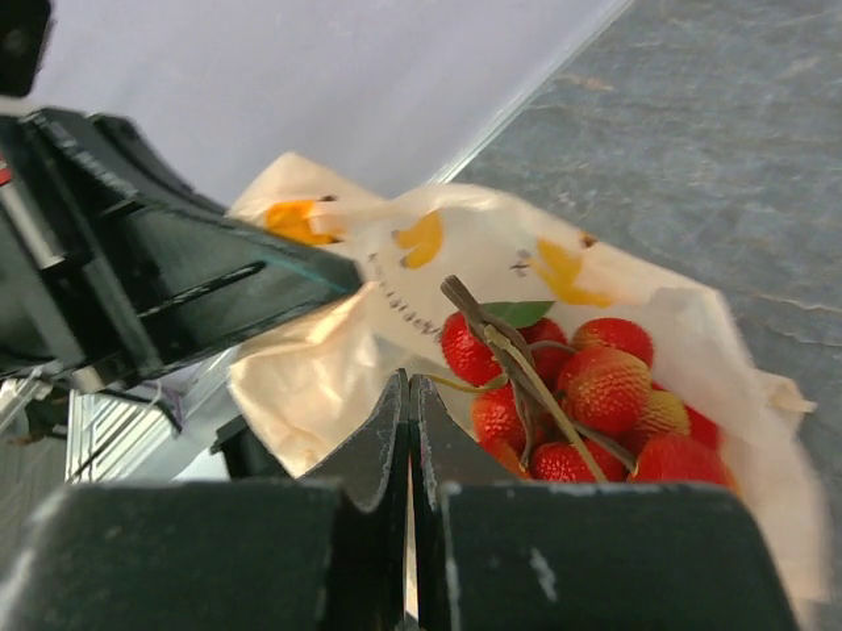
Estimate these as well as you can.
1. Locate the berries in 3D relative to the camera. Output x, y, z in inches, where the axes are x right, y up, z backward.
[2.4, -1.2, -7.6]
